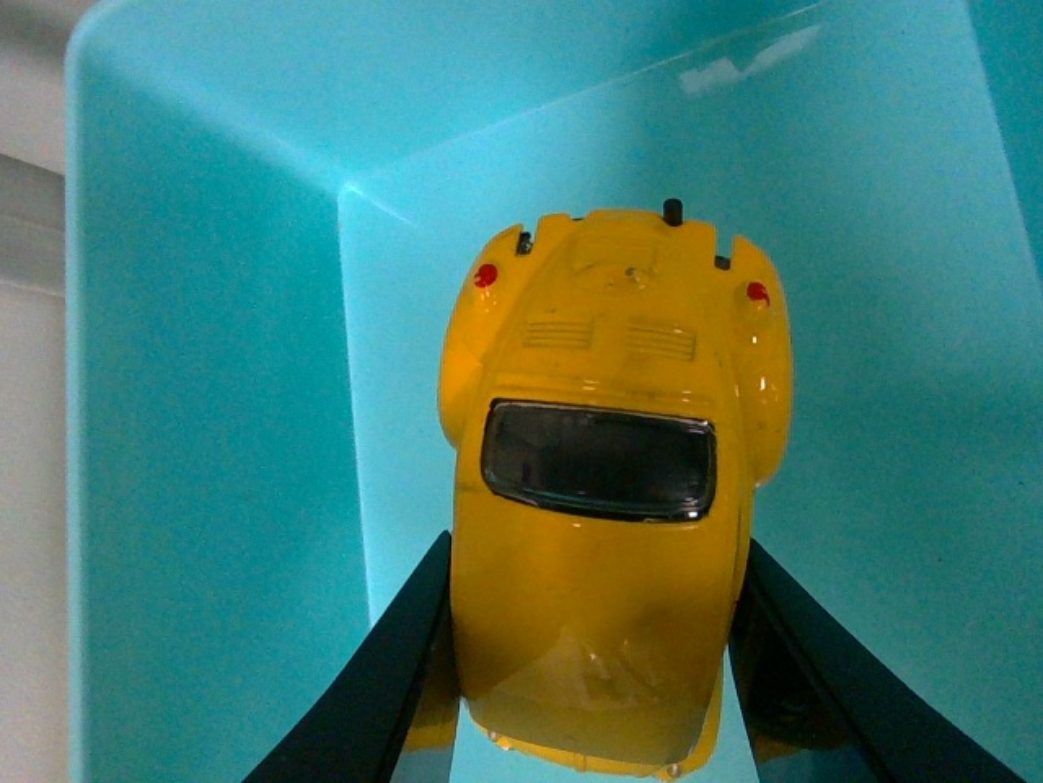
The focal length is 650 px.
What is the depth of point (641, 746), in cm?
7.9
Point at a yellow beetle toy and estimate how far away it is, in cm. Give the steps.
Location: (602, 563)
Opposite edges: (455, 474), (753, 503)
Size in the image = √((753 − 455)² + (503 − 474)²) = 299 px
Actual size ≈ 3.6 cm
Distance from the camera = focal length × actual size / size in the image = 650 × 3.6 / 299 = 7.8 cm
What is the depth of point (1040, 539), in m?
0.16
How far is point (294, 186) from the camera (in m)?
0.25
